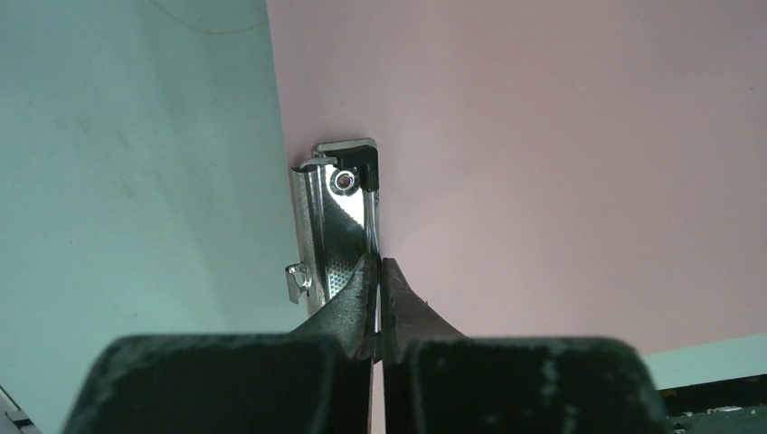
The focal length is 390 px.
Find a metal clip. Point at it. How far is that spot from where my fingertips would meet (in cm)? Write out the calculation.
Where the fingertips would meet: at (381, 265), depth ≈ 14.9 cm
Metal clip: at (334, 180), depth ≈ 14.8 cm
Ahead = object depth − fingertip depth = 14.8 − 14.9 = -0.1 cm
Right of the fingertips ≈ -1.8 cm
Down from the fingertips ≈ -3.2 cm
Straight-line distance = √(ahead² + right² + down²) = √((-0.1)² + (-1.8)² + (-3.2)²) = 3.7 cm
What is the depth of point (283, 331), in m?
0.270
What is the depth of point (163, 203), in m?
0.230
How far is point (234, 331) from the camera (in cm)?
27.0
